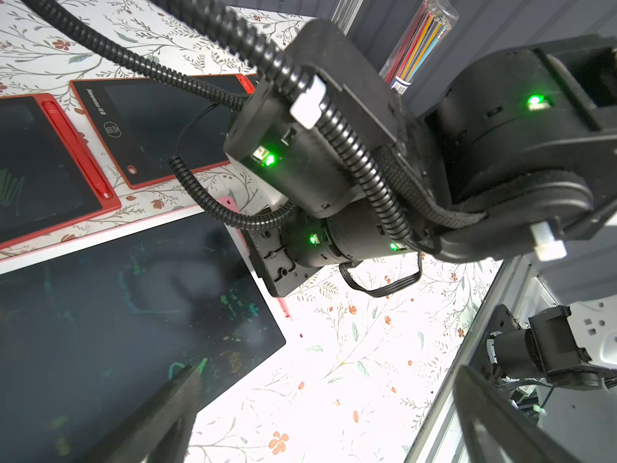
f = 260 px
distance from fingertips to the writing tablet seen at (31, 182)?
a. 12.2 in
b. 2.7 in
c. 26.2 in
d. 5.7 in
a
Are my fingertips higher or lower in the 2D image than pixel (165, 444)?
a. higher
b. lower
a
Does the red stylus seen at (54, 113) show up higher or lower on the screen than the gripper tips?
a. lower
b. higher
b
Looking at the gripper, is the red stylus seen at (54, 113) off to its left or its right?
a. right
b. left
b
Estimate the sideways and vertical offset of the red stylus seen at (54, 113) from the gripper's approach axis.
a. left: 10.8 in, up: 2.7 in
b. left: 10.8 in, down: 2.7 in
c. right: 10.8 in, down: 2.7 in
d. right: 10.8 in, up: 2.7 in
a
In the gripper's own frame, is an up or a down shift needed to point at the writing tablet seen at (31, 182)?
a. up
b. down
a
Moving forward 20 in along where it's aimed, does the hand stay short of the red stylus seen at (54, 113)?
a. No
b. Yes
a
